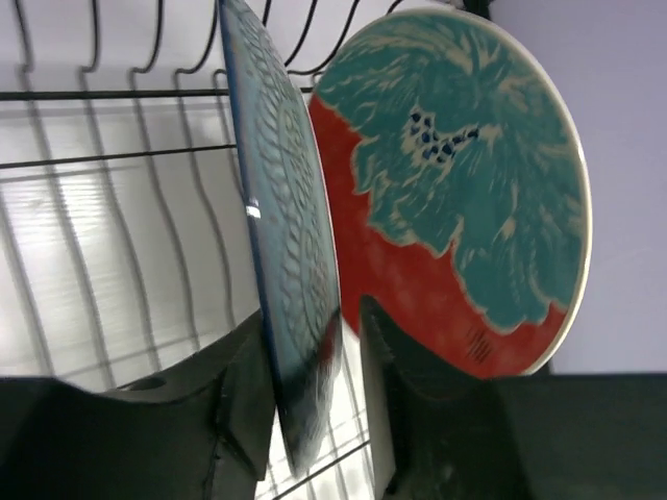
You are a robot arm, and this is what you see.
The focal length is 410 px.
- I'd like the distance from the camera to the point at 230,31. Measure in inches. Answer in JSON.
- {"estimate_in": 4}
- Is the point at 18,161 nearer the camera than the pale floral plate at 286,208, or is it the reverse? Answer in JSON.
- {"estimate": "pale floral plate at 286,208"}
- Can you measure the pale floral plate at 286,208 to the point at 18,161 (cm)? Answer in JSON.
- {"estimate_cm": 20}
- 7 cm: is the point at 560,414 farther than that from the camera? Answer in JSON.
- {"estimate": false}
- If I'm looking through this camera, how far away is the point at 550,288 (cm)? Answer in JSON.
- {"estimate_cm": 18}
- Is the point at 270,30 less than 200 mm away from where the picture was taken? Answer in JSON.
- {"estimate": false}
